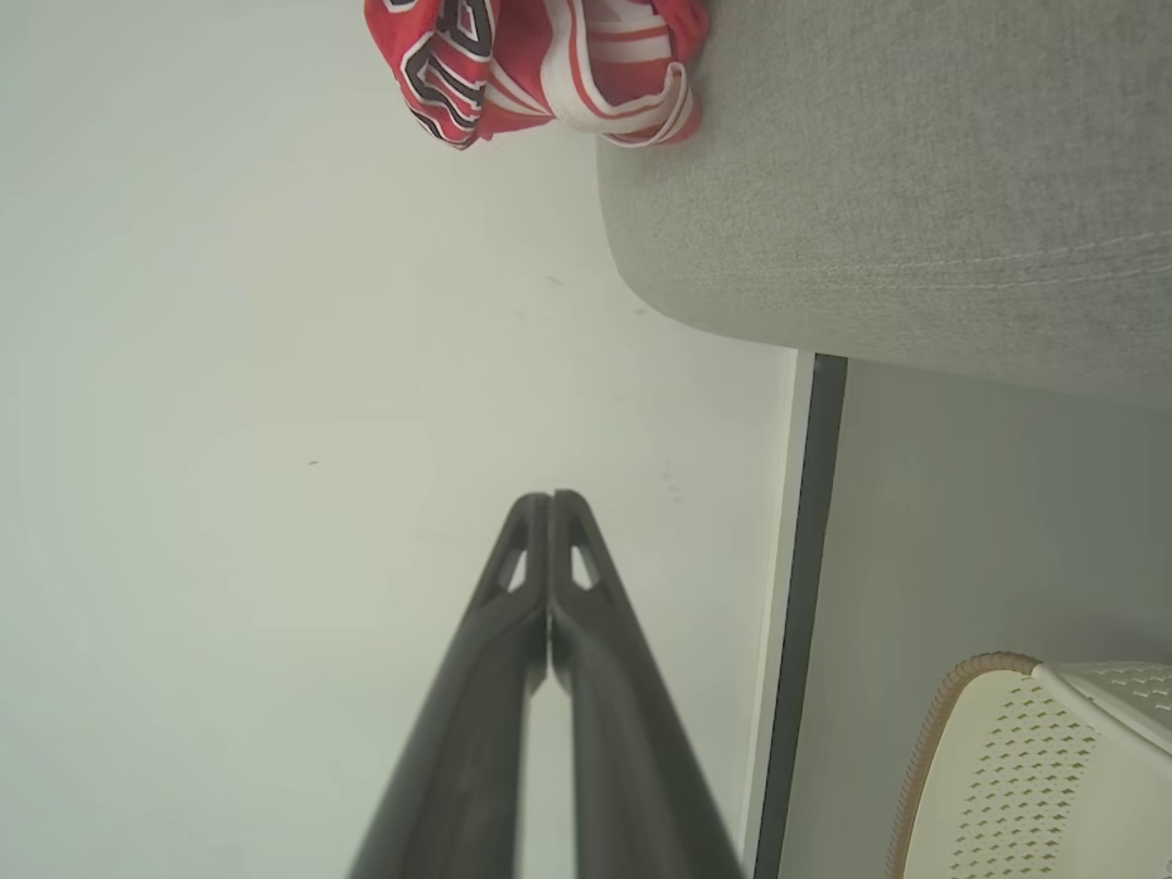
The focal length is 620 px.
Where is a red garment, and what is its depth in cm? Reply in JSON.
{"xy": [513, 61], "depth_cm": 25.0}
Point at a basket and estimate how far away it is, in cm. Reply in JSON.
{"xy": [1112, 782], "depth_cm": 42.8}
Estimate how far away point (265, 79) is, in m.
0.538
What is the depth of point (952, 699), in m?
0.415
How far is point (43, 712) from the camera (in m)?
0.644
